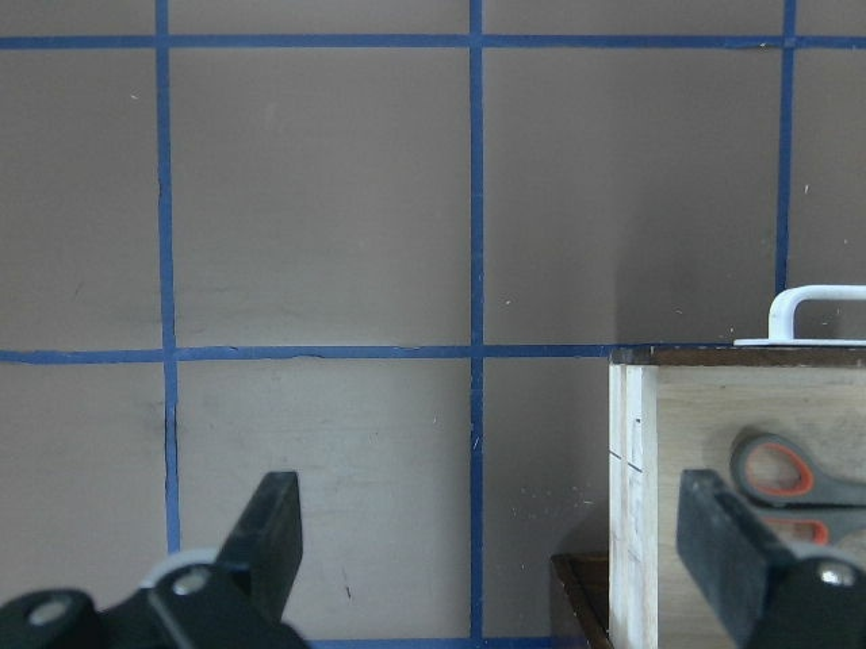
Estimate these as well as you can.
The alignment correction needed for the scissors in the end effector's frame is 20 centimeters right and 11 centimeters down.
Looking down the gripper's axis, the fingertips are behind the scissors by 20 centimeters.
